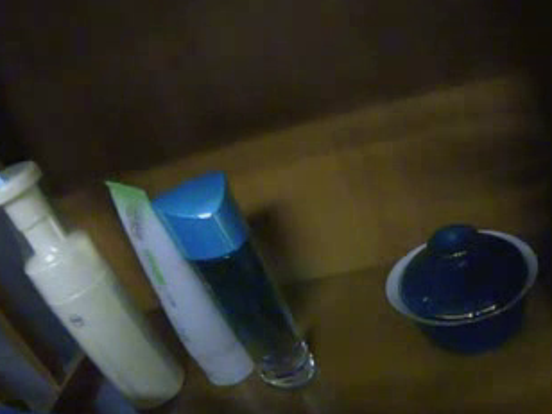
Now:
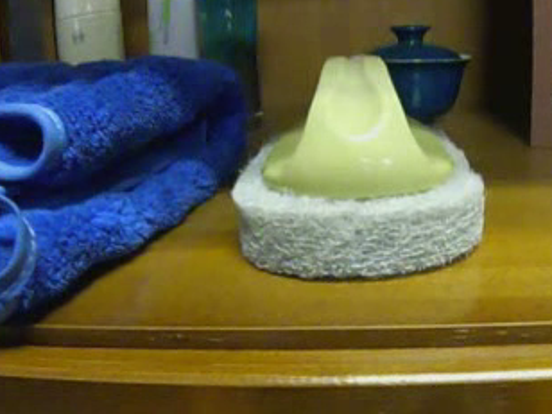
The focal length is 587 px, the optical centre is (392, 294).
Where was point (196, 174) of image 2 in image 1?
out of view
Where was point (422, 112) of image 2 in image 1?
[491, 342]
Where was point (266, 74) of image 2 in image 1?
[304, 242]
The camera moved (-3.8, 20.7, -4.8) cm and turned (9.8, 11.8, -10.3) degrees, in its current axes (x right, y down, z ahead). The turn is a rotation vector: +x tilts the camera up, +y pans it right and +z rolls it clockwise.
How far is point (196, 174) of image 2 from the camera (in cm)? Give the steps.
Same point in image 1: out of view, so can't triangulate
Depth ~ 21.7 cm
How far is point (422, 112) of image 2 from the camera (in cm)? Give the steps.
Same point in image 1: (491, 342)
Lens distortion: too large to triangulate
Depth ~ 33.6 cm
